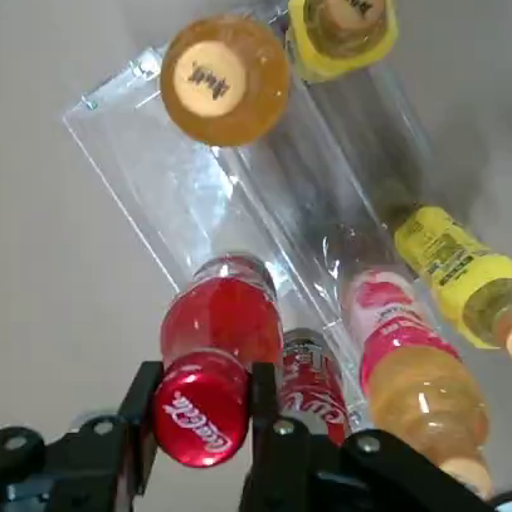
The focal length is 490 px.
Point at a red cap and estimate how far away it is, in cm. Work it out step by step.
Location: (200, 398)
Opposite edges: (201, 351), (201, 466)
Apparent size = 466 - 351 = 115 px
True size ≈ 3.2 cm
Distance from the camera = focal length * true size / apparent size = 490 * 3.2 / 115 = 13.6 cm
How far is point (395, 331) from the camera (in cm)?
32.5
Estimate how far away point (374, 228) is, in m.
0.50
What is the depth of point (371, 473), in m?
0.09
